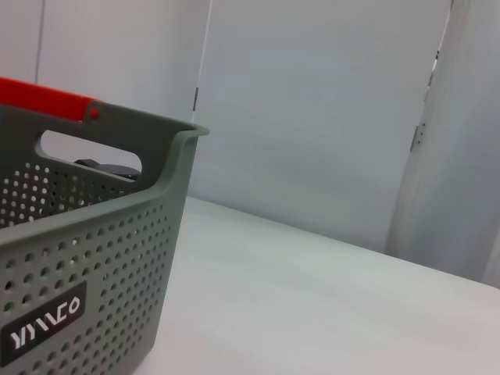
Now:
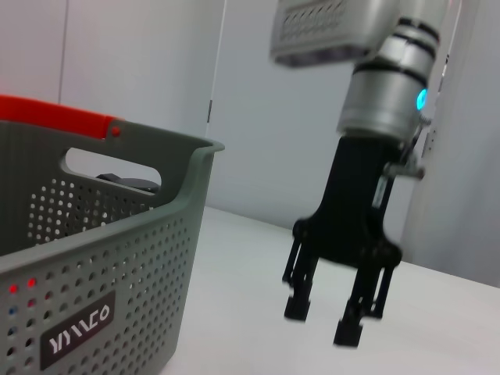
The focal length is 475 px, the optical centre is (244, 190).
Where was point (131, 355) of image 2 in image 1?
[104, 350]
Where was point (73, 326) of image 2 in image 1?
[38, 320]
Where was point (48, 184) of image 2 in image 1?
[22, 168]
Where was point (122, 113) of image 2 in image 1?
[103, 97]
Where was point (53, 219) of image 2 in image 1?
[27, 205]
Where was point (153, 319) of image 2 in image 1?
[129, 312]
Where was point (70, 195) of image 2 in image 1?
[45, 181]
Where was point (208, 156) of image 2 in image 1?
[190, 140]
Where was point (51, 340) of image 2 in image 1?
[12, 334]
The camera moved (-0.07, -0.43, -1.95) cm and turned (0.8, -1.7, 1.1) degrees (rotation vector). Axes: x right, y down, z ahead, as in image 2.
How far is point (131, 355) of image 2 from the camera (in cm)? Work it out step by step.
Match in image 1: (104, 350)
Lens distortion: small
Corrected for the turn = (104, 350) rotated by (-0.8, 1.7, -1.1) degrees = (122, 359)
Parallax in x = 122 − 131 = -9 px, too small to triangulate
Depth by eye ≈ 32.2 cm
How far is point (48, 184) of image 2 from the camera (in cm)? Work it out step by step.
Match in image 1: (22, 168)
Lens distortion: small
Corrected for the turn = (22, 168) rotated by (-0.8, 1.7, -1.1) degrees = (39, 179)
Parallax in x = 39 − 48 = -9 px, too small to triangulate
Depth by eye ≈ 48.2 cm
